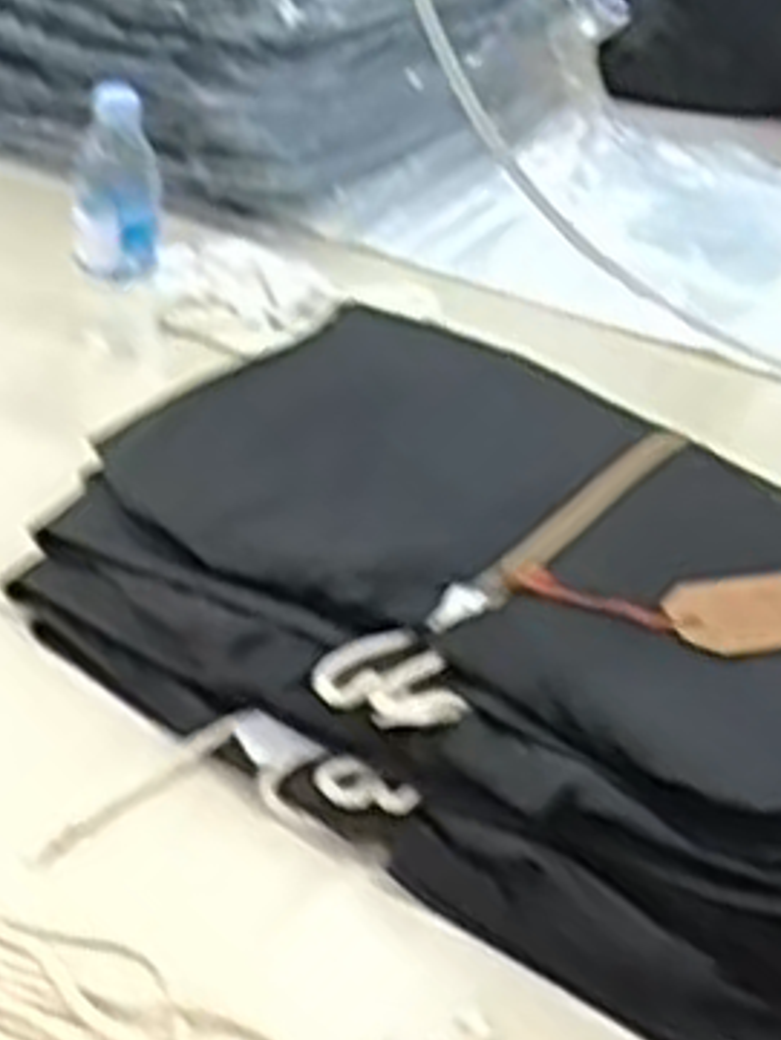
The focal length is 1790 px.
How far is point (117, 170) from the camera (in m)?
1.309
